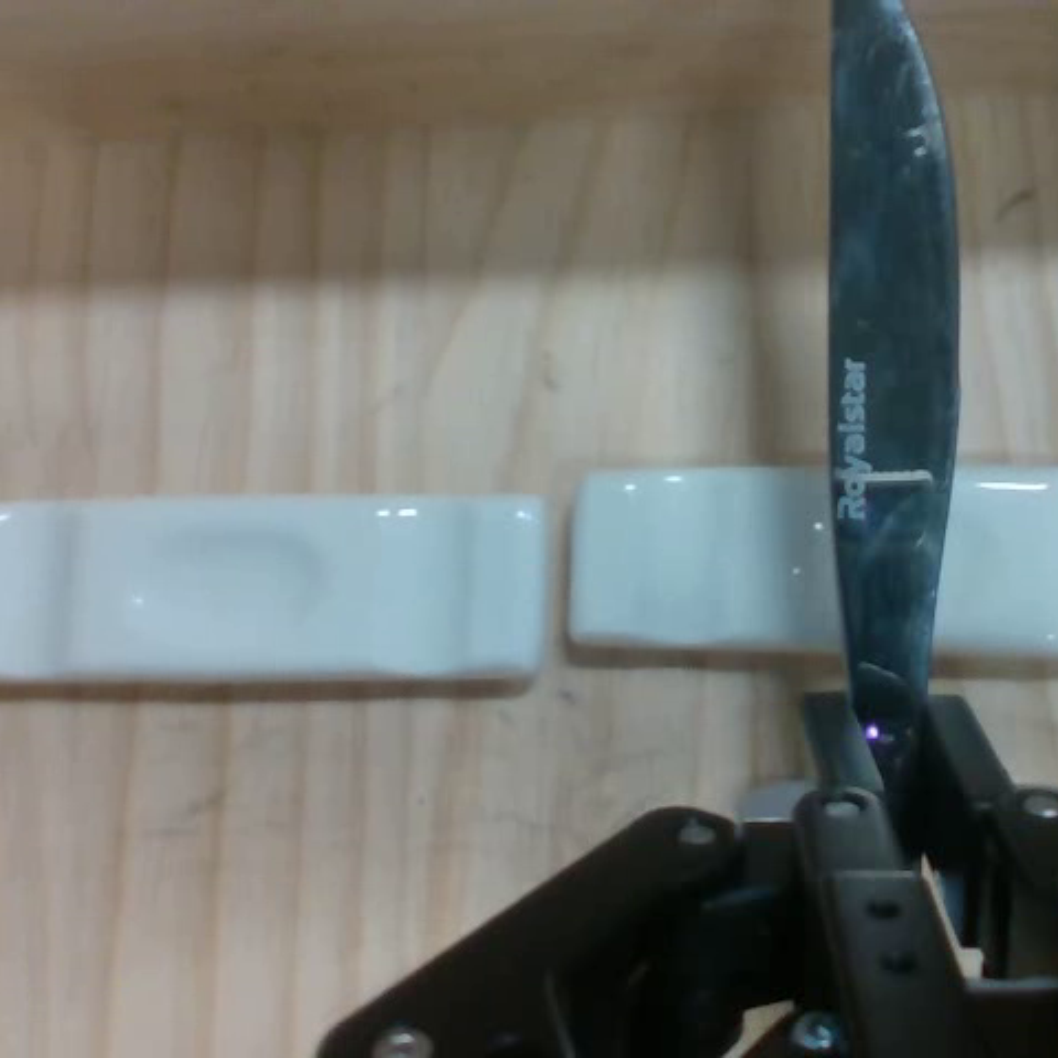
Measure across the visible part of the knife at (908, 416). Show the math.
Actual size ≈ 1.7 cm
Endpoints: (829, 416), (957, 416)
Size in the image = 957 - 829 = 128 px
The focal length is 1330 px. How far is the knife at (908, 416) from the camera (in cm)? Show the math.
Depth = focal length * actual size / size in the image = 1330 * 1.7 / 128 = 17.7 cm
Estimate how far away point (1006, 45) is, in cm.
24.4
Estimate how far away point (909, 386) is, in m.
0.179
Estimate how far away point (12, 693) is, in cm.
25.4
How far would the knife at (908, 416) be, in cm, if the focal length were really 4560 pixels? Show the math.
Depth = focal length * actual size / size in the image = 4560 * 1.7 / 128 = 60.6 cm
